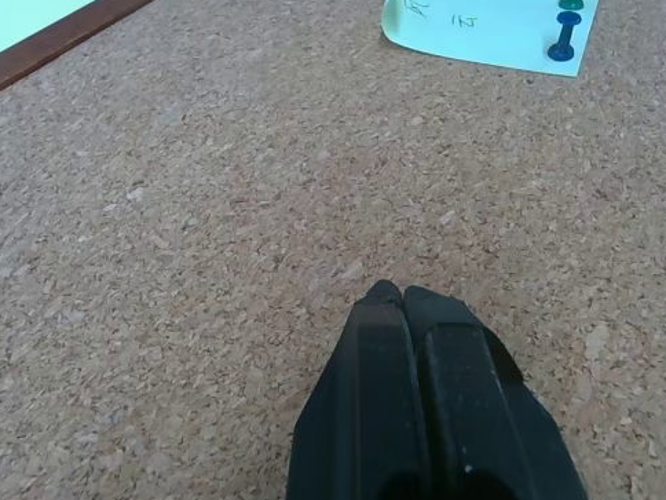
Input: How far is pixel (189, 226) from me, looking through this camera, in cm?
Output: 13.0 centimetres
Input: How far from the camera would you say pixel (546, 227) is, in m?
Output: 0.118 metres
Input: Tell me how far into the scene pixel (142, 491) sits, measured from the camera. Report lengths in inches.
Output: 3.6 inches
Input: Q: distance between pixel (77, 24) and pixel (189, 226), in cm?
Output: 12.4 centimetres
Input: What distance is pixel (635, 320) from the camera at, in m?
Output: 0.101 metres
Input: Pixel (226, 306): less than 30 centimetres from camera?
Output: yes
